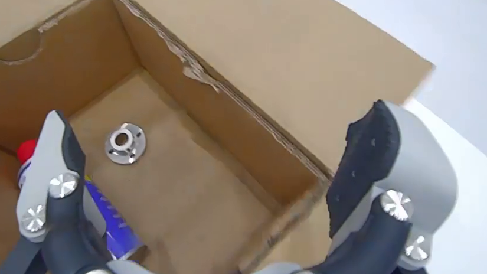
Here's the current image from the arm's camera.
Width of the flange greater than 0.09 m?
No.
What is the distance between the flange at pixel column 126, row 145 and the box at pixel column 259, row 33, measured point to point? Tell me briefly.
Straight-line distance, the flange to the box: 0.23 m.
